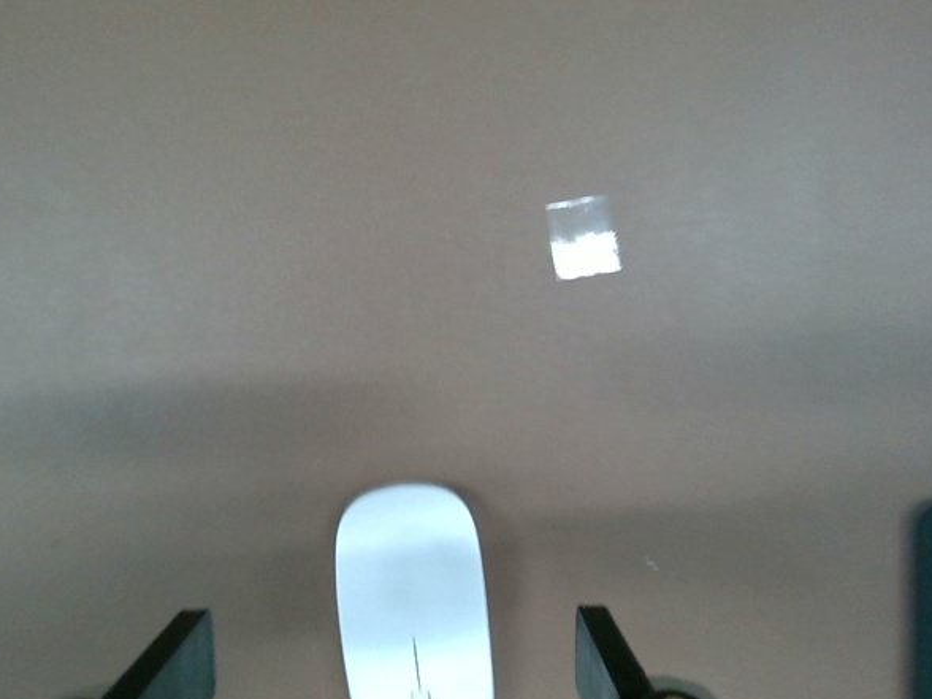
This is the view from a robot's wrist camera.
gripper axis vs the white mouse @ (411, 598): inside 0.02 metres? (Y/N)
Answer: N
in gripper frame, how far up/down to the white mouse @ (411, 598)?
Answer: down: 0.031 metres
